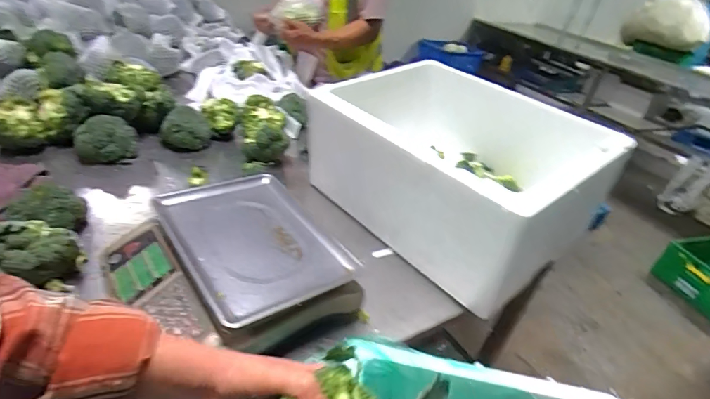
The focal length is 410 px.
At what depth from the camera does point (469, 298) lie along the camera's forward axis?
77.7 centimetres

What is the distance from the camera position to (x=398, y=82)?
102.5 cm

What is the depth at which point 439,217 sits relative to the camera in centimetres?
77.9

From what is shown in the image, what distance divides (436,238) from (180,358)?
1.831 feet

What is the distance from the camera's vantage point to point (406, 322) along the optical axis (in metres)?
0.75

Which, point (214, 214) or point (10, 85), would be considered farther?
point (10, 85)

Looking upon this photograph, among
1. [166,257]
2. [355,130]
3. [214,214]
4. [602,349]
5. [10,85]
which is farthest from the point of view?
[602,349]

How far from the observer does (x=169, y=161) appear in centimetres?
104.8

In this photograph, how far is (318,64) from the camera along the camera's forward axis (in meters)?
1.51

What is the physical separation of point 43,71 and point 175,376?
1019 millimetres

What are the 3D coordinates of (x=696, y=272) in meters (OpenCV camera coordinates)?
(1.752, 0.376, 2.137)

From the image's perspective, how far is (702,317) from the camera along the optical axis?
212.4cm

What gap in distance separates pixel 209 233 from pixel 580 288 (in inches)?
79.63

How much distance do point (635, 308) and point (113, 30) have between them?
2.47m

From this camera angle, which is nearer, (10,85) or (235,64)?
(10,85)

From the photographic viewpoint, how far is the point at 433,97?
1.06m

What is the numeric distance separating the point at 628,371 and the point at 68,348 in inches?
80.20

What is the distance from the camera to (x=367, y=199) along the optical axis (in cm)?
96.4

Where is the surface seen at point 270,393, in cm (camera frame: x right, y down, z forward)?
(-7.0, 16.0, 34.3)

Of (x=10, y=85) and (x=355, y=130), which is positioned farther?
(x=10, y=85)

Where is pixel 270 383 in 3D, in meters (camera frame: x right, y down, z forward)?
(-0.070, 0.154, 0.344)

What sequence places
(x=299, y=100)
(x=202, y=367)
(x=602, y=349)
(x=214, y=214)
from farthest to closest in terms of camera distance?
1. (x=602, y=349)
2. (x=299, y=100)
3. (x=214, y=214)
4. (x=202, y=367)

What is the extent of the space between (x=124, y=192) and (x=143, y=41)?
69.1 centimetres
